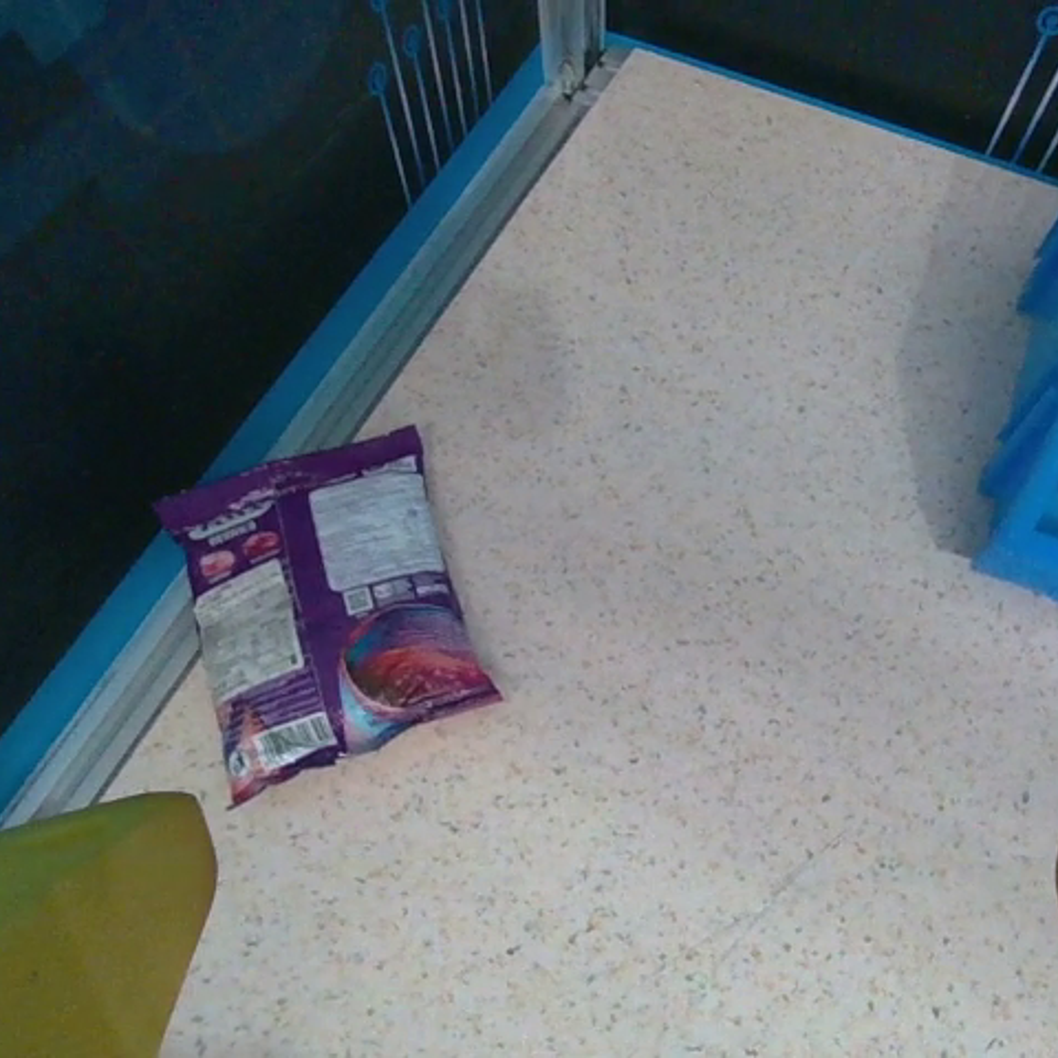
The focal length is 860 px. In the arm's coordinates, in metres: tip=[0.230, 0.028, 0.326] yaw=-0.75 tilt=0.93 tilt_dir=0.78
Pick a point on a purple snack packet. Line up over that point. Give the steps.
Purple snack packet: pixel (327, 611)
Going straight down, the gripper lands at: (594, 922)
Error right in the image ≈ -0.130 m
Error up in the image ≈ 0.132 m
Image right, in the arm's axes = (cos(yaw), sin(yaw)) = (cos(-0.75), sin(-0.75)) = (0.732, -0.682)
Image up, in the arm's axes = (-sin(yaw), cos(yaw)) = (0.682, 0.732)
Move = error right × image right + error up × image up = -0.130 × (0.732, -0.682) + 0.132 × (0.682, 0.732) = (-0.005, 0.185) m
New position = tip + move = (0.230, 0.028) + (-0.005, 0.185) = (0.225, 0.213) m
Length of the move = √((-0.005)² + 0.185²) = 0.185 m
Lined up already (within 0.02 m)? 0.185 ≥ 0.02, so no
